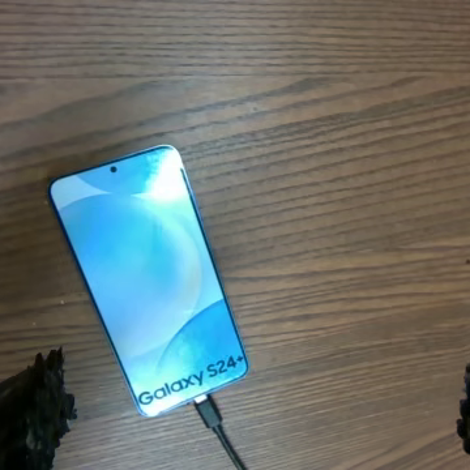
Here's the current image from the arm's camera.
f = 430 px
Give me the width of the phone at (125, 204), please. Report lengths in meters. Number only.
0.072

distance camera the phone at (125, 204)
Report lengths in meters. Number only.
0.242

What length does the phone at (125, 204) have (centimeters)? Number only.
15.5

